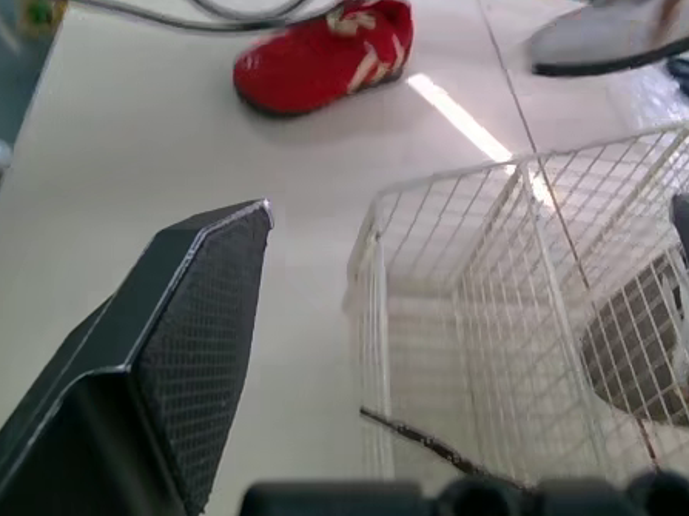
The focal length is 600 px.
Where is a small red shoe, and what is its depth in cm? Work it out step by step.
Pixel: (326, 60)
Opposite edges: (238, 90), (411, 25)
Size in the image = sqrt((411 - 238)**2 + (90 - 25)**2) = 185 px
True size ~ 15.1 cm
Depth = focal length * true size / size in the image = 600 * 15.1 / 185 = 49.0 cm
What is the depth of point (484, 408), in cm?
35.8
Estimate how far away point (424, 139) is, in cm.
49.5
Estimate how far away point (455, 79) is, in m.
0.560
